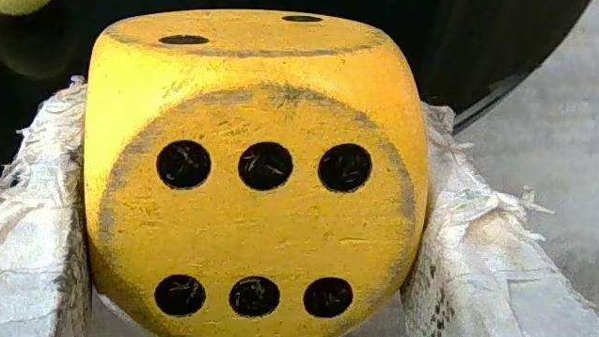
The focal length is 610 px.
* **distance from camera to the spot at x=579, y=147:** 95 cm
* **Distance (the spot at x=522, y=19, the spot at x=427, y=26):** 7 cm
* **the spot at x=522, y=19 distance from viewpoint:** 44 cm
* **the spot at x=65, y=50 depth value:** 39 cm
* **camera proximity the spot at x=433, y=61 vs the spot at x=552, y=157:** the spot at x=433, y=61
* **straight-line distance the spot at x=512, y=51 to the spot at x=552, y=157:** 55 cm
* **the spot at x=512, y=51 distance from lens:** 43 cm
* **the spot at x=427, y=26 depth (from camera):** 43 cm
